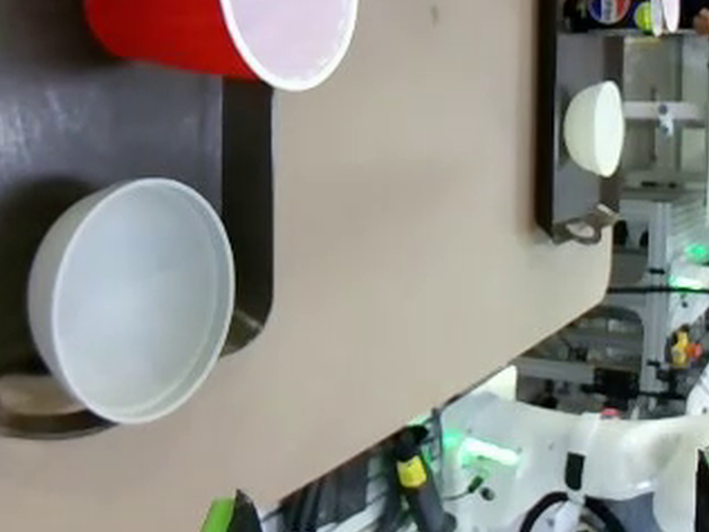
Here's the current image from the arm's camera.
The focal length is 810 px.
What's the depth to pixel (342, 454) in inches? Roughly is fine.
25 inches.
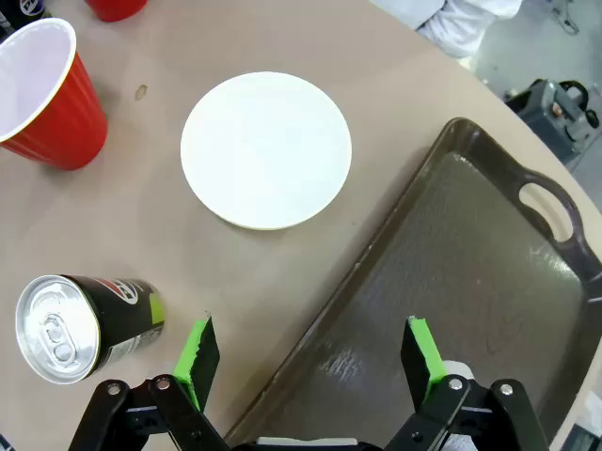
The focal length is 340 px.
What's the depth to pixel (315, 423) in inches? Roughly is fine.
9 inches.
